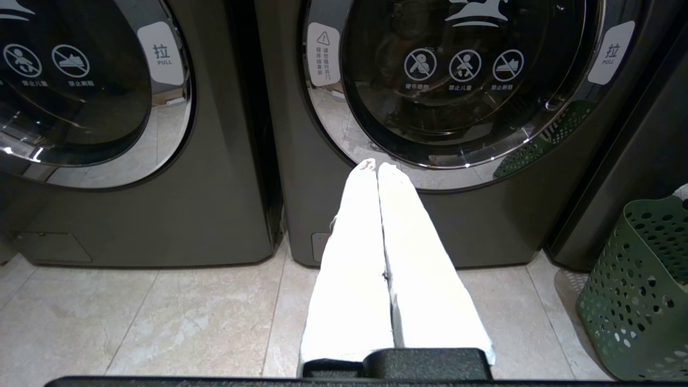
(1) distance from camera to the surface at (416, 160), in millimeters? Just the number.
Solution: 702
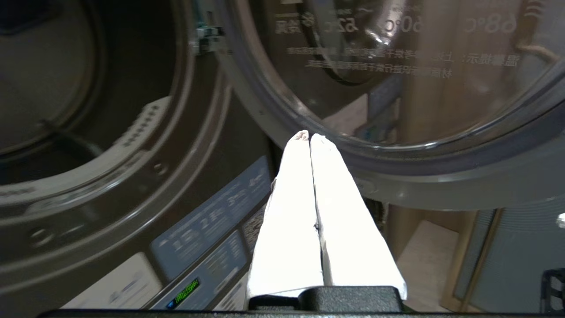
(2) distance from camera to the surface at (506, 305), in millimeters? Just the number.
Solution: 1262
